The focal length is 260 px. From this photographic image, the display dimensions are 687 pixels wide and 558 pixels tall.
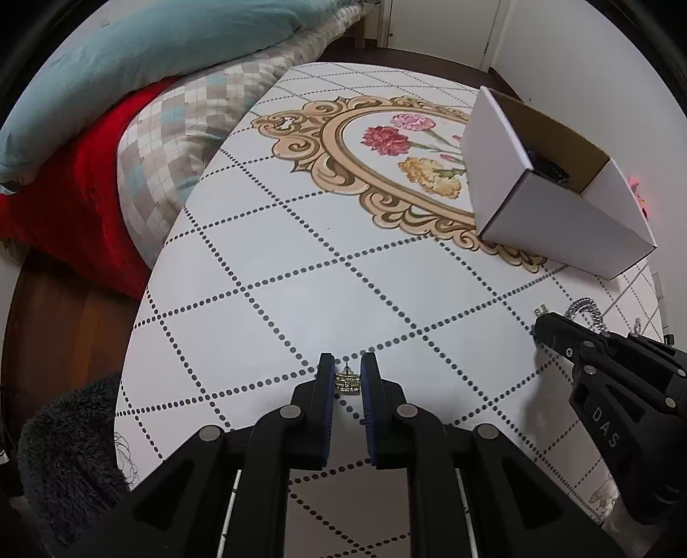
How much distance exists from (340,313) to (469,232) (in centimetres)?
11.1

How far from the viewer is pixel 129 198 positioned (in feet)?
0.652

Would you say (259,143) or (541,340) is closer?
(541,340)

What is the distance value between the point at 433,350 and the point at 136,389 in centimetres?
19.3

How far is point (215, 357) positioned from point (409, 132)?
25.2 cm

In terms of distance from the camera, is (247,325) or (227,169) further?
(227,169)

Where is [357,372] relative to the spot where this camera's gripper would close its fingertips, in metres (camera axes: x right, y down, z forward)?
(0.006, 0.009, 0.007)

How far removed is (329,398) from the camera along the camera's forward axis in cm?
8.8

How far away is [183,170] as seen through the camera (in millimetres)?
217

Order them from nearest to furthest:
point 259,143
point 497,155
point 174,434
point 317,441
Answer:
1. point 317,441
2. point 174,434
3. point 497,155
4. point 259,143

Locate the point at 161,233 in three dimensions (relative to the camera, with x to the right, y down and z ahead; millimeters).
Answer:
(-196, -62, 226)

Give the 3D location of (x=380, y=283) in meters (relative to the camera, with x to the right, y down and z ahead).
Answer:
(0.021, -0.005, 0.157)

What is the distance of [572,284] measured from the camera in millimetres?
163

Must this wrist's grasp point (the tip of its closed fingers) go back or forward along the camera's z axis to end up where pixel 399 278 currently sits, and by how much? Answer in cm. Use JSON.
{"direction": "forward", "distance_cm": 2.8}

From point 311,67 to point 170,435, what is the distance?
459 millimetres

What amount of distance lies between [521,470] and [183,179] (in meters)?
0.318

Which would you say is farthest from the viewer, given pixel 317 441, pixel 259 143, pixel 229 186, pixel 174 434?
pixel 259 143

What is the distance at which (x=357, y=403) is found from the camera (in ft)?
0.431

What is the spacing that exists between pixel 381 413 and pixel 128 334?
32.29 inches

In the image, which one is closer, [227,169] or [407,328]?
[407,328]

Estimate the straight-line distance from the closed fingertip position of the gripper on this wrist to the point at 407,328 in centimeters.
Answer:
4.2

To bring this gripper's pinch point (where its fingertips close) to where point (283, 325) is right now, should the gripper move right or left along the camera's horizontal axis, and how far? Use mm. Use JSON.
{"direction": "left", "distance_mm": 35}

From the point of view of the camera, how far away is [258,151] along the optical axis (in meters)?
0.201

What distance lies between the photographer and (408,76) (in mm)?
281

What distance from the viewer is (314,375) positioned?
136 mm

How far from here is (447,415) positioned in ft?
0.422

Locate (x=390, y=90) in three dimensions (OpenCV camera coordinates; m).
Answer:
(0.057, -0.253, 0.257)
